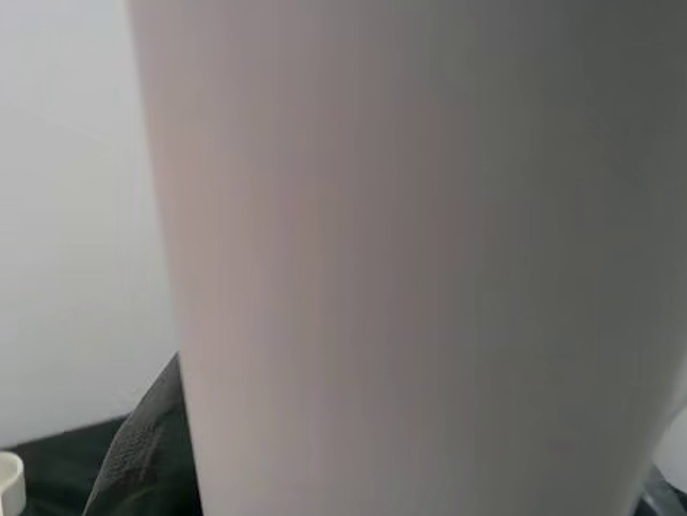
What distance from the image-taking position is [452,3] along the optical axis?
0.042 meters

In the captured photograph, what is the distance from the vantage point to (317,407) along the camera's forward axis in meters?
0.055

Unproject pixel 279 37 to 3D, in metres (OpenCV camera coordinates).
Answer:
(-0.005, -0.017, 0.045)

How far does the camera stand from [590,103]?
0.045m

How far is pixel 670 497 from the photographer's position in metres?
0.070

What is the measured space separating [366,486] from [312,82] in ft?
0.124

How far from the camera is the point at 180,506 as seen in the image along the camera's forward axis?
6.4 centimetres

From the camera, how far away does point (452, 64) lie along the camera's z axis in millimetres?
44

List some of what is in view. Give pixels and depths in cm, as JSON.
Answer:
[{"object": "leg", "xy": [442, 271], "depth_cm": 4.9}]

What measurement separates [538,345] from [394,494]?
0.066ft

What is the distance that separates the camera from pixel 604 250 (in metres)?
0.050

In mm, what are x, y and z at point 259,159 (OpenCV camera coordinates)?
(-7, -8, 49)

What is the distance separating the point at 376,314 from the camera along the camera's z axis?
0.166ft

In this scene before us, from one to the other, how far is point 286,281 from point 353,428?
15 millimetres

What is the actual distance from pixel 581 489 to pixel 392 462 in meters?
0.021
